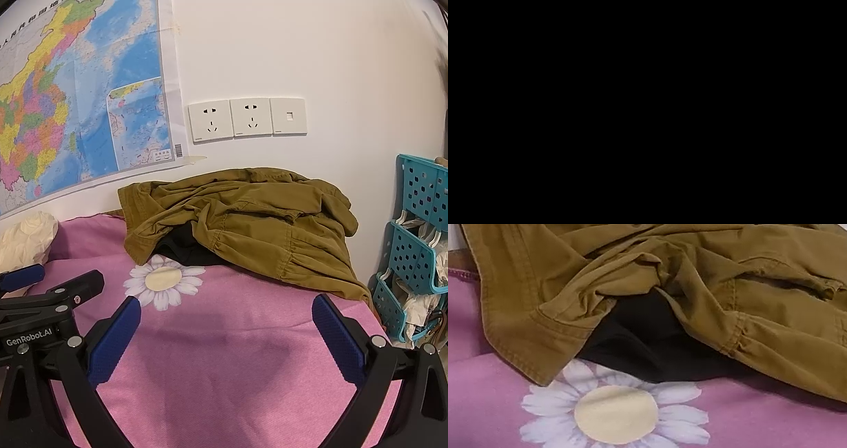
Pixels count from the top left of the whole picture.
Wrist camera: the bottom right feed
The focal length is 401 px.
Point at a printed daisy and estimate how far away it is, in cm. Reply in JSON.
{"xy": [615, 421], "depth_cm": 28.6}
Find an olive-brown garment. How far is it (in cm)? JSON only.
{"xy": [673, 279], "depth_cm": 32.1}
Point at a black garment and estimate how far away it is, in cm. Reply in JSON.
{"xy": [647, 344], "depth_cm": 31.0}
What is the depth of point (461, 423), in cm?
28.3
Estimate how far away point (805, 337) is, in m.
0.281
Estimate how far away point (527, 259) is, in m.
0.341
